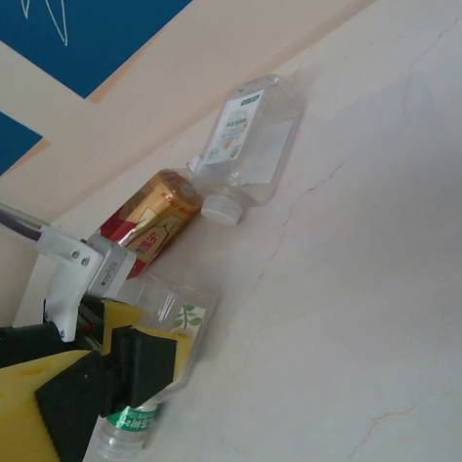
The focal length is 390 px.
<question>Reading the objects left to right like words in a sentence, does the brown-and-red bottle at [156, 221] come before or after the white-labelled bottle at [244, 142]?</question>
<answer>before</answer>
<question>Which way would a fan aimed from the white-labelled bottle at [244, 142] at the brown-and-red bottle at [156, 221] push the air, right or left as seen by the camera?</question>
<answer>left</answer>
